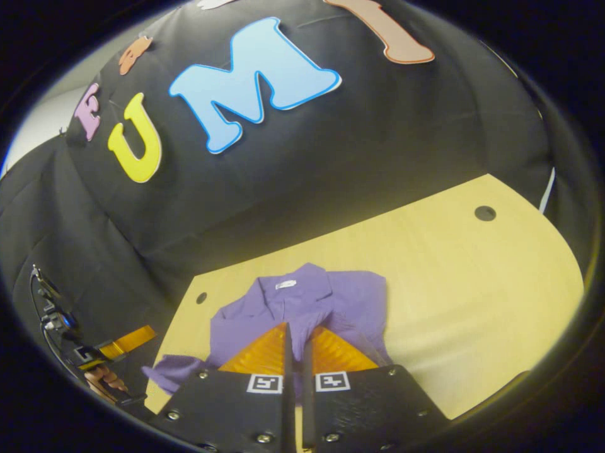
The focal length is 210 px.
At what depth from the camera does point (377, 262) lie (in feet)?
1.30

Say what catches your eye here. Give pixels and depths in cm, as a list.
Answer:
- table [459, 284]: 25.8 cm
- shirt [327, 299]: 36.5 cm

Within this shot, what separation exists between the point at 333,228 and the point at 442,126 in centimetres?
41.8

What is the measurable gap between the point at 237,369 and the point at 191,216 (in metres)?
0.59

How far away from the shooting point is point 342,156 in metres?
0.41

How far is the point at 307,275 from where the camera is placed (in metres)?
0.43

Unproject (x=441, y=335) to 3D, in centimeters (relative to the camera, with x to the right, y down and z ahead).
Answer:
(21.2, 18.4, 20.8)

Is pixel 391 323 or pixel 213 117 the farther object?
pixel 213 117

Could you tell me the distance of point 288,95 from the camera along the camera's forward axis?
31.9 cm

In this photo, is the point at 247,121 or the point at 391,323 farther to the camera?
the point at 247,121

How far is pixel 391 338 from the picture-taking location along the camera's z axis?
25.0 cm

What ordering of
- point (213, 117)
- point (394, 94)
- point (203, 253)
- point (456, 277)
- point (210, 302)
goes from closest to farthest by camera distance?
point (456, 277) → point (394, 94) → point (213, 117) → point (210, 302) → point (203, 253)

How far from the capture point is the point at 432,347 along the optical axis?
200 millimetres

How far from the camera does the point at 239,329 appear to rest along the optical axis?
385 millimetres

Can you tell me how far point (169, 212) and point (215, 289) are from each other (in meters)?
0.33

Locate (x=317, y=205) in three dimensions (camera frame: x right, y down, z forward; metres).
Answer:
(0.037, -0.059, 0.496)

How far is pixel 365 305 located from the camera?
0.30m

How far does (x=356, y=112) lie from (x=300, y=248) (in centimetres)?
41.8
